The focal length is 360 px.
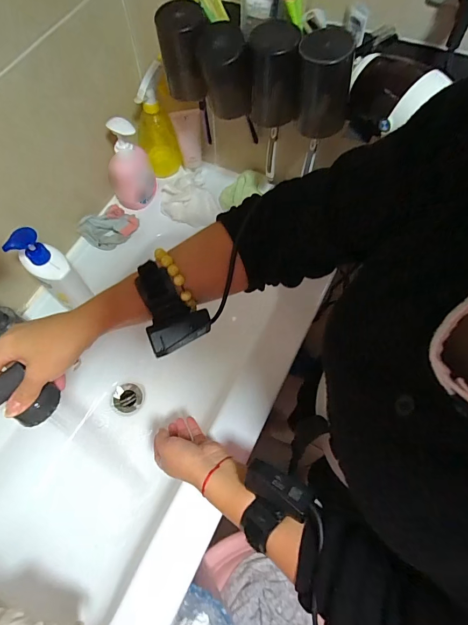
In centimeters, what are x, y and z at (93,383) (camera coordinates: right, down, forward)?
(-28.1, 13.9, 68.2)

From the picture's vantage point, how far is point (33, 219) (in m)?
0.58

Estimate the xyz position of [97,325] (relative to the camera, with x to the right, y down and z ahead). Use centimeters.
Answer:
(-14.8, 1.4, 36.9)

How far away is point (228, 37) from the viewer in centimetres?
43.6

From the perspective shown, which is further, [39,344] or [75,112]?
[75,112]

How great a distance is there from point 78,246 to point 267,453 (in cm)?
89.7

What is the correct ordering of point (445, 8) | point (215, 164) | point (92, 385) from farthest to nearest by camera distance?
point (215, 164)
point (92, 385)
point (445, 8)

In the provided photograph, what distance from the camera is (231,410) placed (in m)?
0.59

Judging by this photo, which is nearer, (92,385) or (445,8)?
(445,8)

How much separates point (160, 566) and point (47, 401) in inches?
12.29

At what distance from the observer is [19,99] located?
0.48m

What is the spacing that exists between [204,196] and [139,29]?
0.924 ft

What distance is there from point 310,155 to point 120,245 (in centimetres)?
37.9

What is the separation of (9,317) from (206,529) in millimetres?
436

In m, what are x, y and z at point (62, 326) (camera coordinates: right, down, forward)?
(-0.181, 0.015, 0.360)

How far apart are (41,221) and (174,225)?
9.54 inches

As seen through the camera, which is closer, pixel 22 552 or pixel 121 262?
pixel 22 552

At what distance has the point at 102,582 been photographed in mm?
549

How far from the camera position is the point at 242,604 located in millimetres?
737

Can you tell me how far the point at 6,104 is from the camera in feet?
1.50

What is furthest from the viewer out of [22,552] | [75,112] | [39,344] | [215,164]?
[215,164]

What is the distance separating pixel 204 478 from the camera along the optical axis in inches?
16.76

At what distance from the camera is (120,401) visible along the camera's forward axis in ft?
2.27
